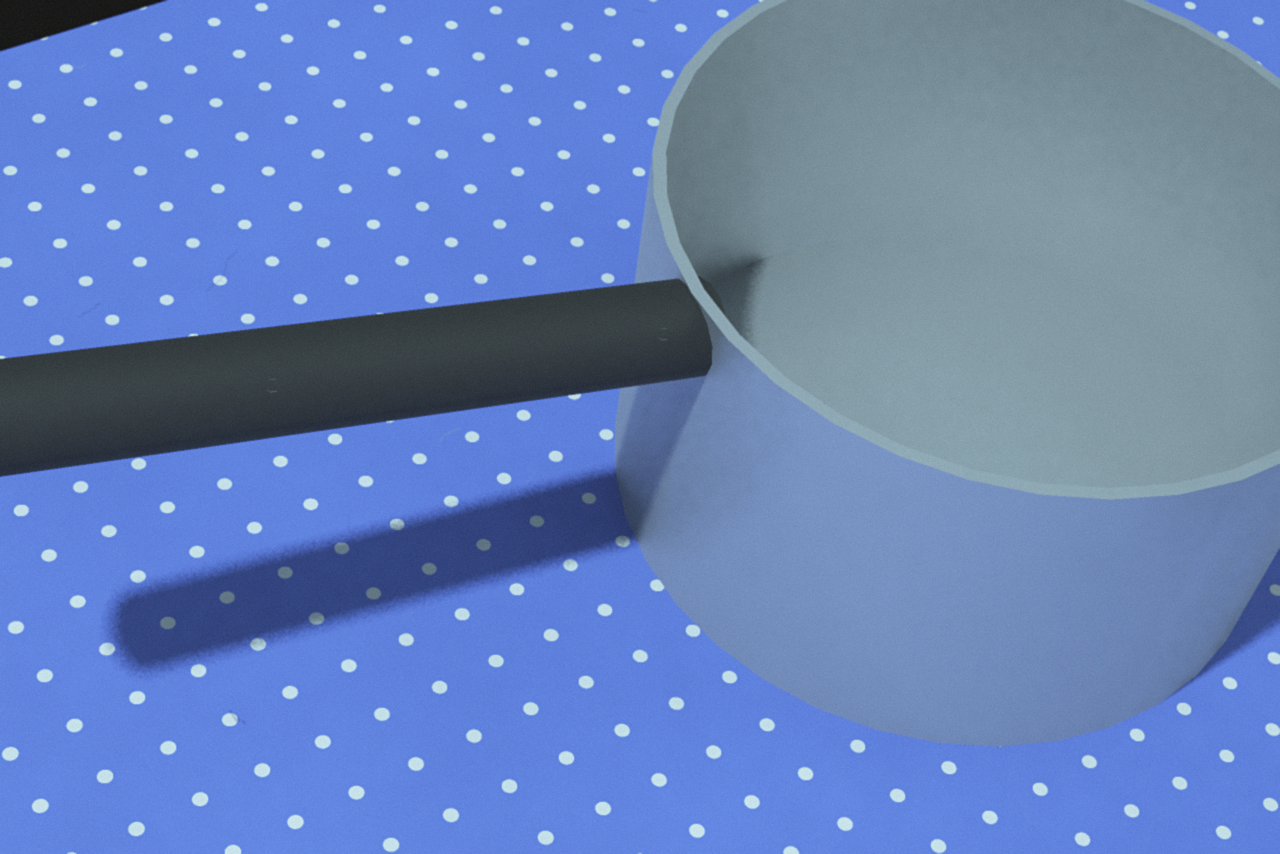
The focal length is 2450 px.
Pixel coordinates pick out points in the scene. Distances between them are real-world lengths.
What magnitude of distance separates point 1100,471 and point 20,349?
0.896 feet

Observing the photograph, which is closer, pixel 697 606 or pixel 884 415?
pixel 697 606

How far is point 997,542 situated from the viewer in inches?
19.96

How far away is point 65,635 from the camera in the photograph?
0.556m

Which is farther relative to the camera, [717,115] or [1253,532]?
[717,115]

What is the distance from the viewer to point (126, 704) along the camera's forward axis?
0.546 metres

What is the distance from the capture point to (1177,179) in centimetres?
62.4

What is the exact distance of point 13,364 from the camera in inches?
17.64

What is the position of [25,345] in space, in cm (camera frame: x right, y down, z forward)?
(-15.3, -2.0, 61.0)

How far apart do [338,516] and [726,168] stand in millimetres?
130

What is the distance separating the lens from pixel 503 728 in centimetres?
55.4

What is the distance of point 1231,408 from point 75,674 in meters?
0.298

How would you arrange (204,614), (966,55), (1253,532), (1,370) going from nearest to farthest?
1. (1,370)
2. (1253,532)
3. (204,614)
4. (966,55)

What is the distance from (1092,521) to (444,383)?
5.31 inches

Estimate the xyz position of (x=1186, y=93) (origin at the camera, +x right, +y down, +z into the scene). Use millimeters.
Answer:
(136, -83, 608)

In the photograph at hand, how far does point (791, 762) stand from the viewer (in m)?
0.558

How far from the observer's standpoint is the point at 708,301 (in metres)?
0.517

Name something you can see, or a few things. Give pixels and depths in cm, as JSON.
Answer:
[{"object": "pot", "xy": [915, 294], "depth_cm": 65.5}]
